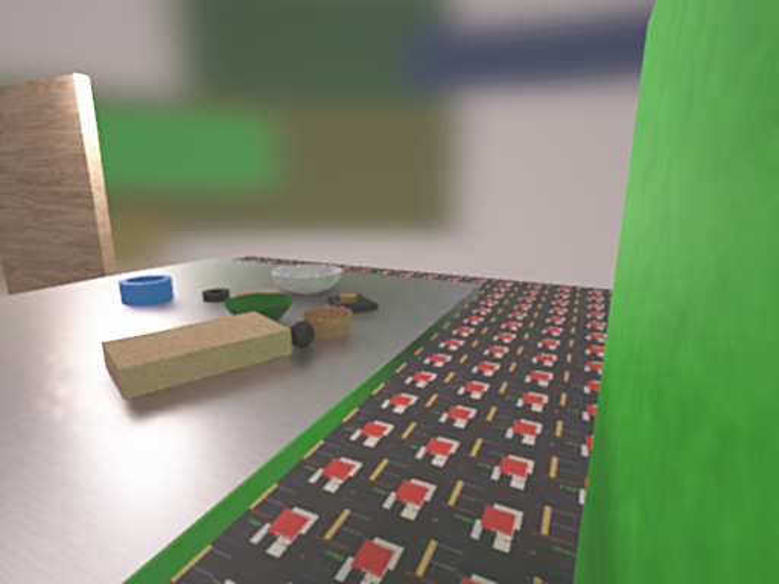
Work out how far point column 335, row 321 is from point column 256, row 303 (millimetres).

222 mm

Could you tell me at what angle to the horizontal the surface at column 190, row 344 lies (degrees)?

1 degree

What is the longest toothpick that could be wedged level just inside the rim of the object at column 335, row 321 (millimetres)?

84 mm

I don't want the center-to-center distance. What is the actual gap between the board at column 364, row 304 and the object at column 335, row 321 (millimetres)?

63 mm

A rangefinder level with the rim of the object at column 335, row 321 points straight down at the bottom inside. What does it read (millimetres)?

32 mm

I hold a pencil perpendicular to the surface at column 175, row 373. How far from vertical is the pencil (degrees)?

90 degrees

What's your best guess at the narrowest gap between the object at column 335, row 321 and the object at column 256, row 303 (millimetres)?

40 mm

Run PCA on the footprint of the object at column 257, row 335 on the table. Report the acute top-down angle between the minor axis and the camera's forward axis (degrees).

42 degrees

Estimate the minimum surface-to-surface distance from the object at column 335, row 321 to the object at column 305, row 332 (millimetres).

18 mm

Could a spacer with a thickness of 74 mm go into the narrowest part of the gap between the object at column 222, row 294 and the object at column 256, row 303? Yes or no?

Yes

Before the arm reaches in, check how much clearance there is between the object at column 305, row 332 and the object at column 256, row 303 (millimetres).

84 mm

